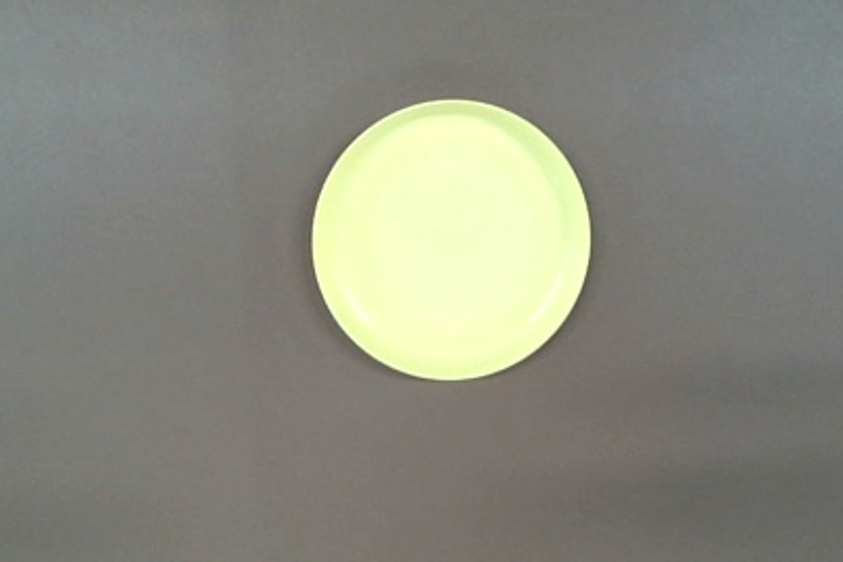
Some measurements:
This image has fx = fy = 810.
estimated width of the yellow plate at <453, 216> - 18.3 centimeters
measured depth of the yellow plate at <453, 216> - 54.0 centimeters
